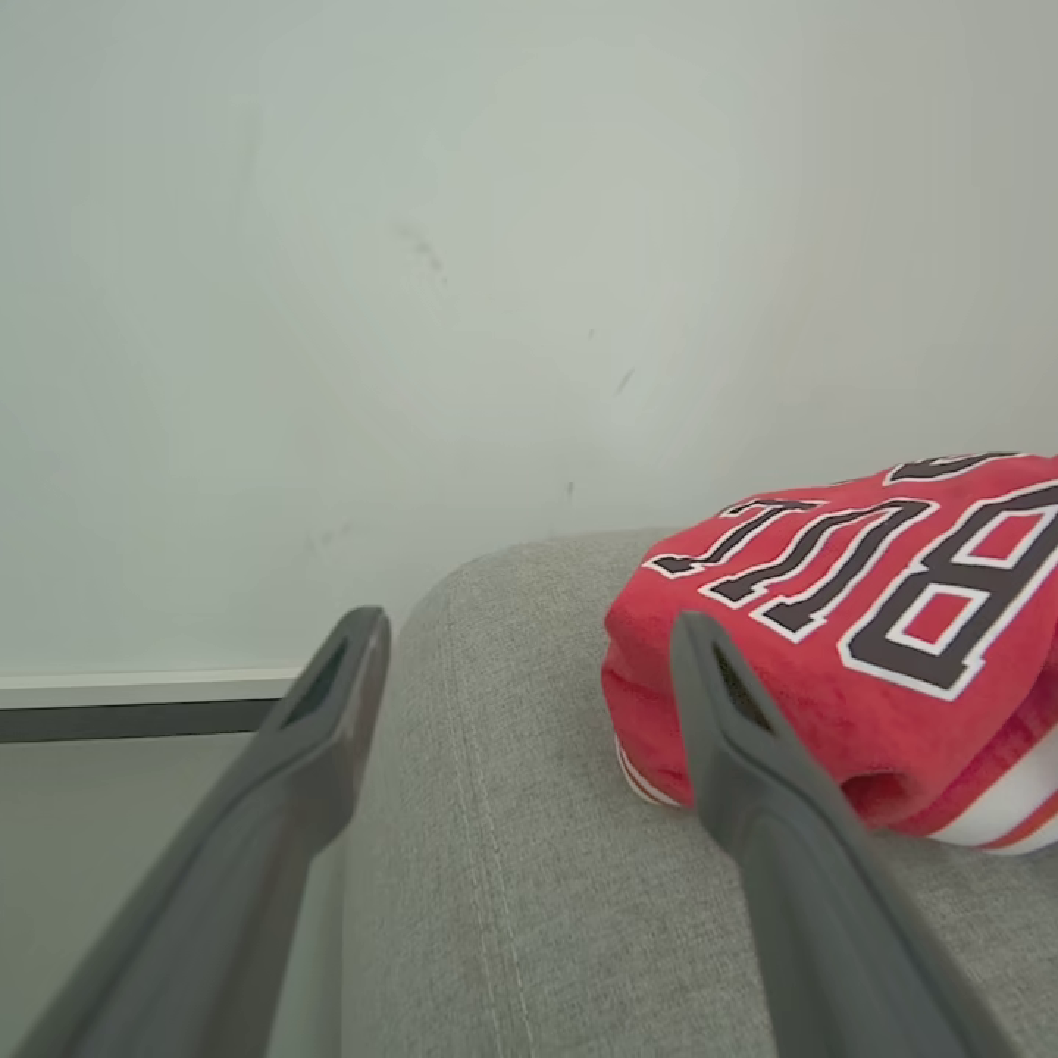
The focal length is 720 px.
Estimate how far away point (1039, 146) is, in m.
0.49
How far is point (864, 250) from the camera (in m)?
0.52
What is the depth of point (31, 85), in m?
0.38
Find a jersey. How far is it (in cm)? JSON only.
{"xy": [1020, 651], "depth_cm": 14.3}
